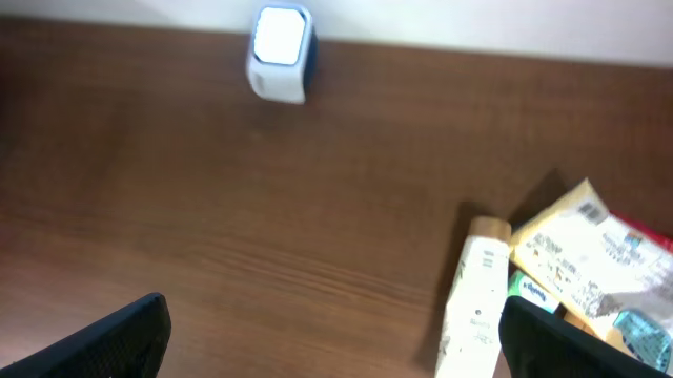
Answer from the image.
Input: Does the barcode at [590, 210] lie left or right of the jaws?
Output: Right.
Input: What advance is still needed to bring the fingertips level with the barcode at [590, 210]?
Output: 27.1 centimeters.
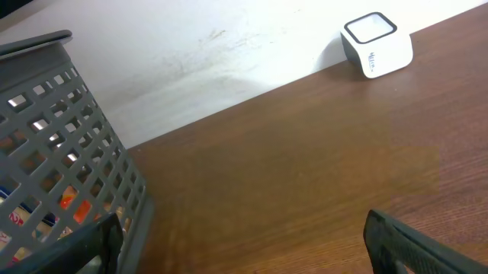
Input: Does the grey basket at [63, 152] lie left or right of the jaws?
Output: Left.
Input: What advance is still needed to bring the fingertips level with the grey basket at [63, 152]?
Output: 17.7 centimeters.
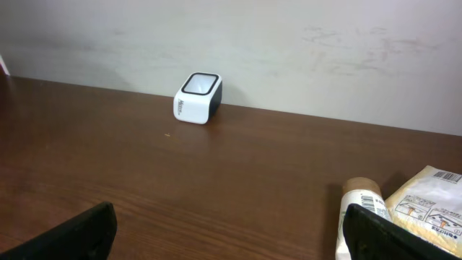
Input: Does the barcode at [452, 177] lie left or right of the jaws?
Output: Right.
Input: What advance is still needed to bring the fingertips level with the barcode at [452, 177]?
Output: 17.9 centimeters.
